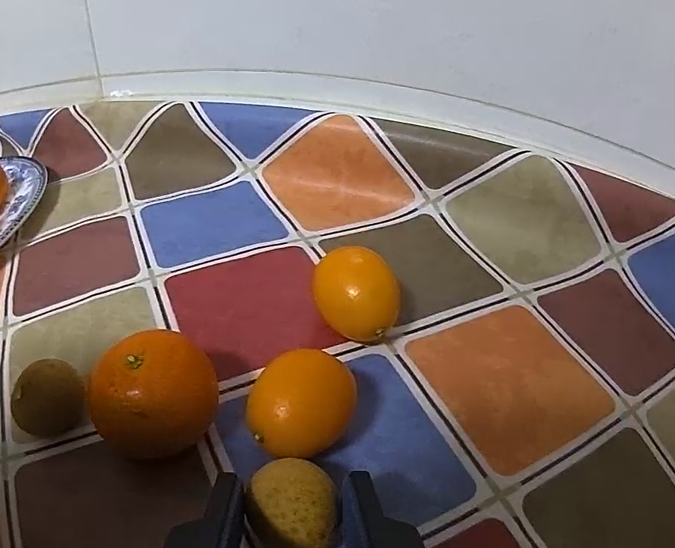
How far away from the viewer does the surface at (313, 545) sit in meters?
The surface at (313, 545) sits 0.10 meters from the camera.
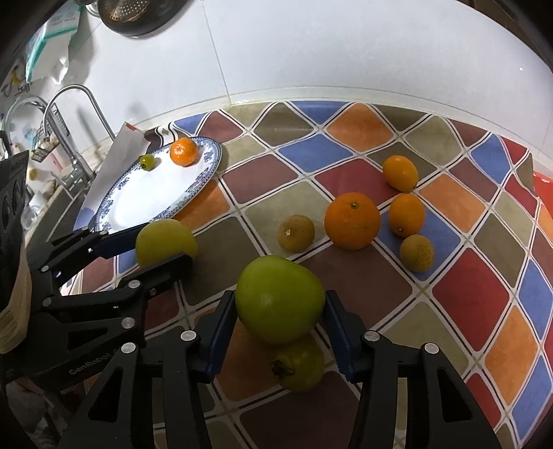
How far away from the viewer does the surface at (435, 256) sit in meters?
The surface at (435, 256) sits 0.14 meters from the camera.
